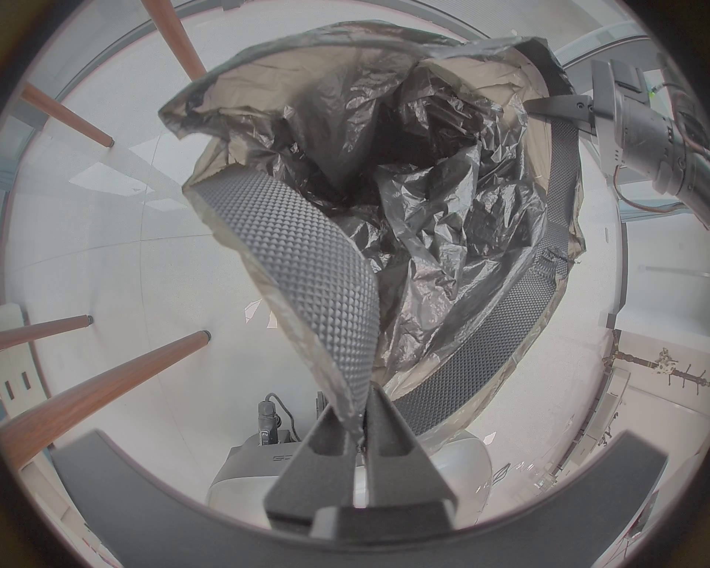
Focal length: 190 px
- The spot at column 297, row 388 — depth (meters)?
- Roughly 0.332 m.
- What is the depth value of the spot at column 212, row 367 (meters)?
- Roughly 0.294 m.
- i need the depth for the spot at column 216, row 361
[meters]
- Roughly 0.295 m.
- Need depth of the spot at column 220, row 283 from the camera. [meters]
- Roughly 0.287 m.
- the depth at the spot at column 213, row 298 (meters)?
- Roughly 0.287 m.
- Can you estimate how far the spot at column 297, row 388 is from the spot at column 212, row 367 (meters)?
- Roughly 0.169 m.
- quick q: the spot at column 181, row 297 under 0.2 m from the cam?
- Nope.
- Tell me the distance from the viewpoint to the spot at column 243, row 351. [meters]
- Roughly 0.305 m.
